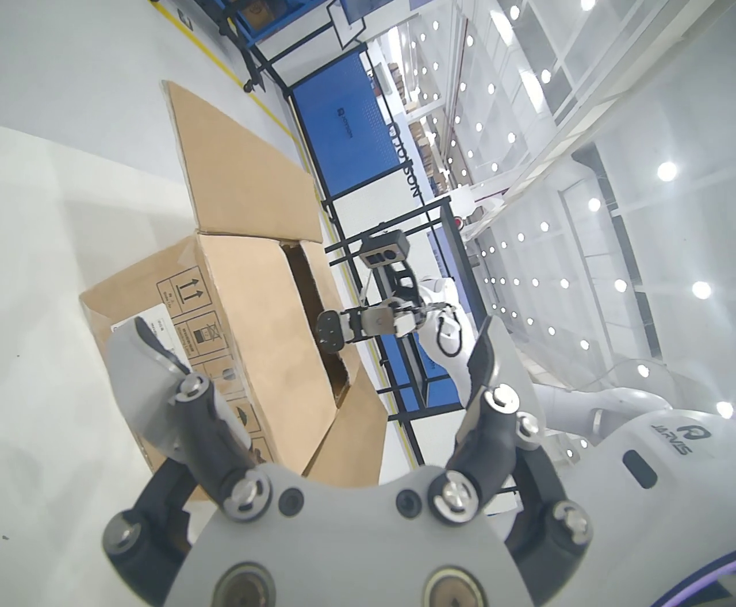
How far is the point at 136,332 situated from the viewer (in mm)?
82

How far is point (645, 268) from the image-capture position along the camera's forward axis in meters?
3.67

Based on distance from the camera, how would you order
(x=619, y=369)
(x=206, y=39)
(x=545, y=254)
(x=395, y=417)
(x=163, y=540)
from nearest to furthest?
(x=163, y=540), (x=395, y=417), (x=206, y=39), (x=619, y=369), (x=545, y=254)

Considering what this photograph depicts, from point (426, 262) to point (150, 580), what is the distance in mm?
3056

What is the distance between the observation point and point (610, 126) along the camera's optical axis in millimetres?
3473

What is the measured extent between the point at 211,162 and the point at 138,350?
0.660 ft

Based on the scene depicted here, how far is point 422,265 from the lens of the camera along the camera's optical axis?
2.96 meters

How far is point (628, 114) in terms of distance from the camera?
3170 millimetres

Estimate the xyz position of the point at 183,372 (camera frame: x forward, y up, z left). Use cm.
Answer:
(8.2, -2.0, 5.1)

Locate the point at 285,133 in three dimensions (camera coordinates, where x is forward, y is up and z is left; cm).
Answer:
(301.2, 195.2, 74.0)

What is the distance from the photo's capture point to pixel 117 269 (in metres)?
0.29

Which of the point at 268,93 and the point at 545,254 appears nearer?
the point at 268,93

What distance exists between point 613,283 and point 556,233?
1.28m

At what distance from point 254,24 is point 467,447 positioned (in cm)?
386.9

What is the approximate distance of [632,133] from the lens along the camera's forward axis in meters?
3.22

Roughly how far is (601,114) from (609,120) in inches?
10.08

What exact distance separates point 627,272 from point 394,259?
543.3 cm

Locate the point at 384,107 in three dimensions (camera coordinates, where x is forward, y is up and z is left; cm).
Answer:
(298.7, 222.6, -36.8)

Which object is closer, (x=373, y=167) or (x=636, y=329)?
(x=373, y=167)

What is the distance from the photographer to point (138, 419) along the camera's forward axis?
0.07 meters

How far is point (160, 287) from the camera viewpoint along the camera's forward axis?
0.710 ft

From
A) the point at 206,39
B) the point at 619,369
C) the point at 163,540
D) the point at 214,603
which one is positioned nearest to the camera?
the point at 214,603

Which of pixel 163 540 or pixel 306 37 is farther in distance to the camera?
pixel 306 37
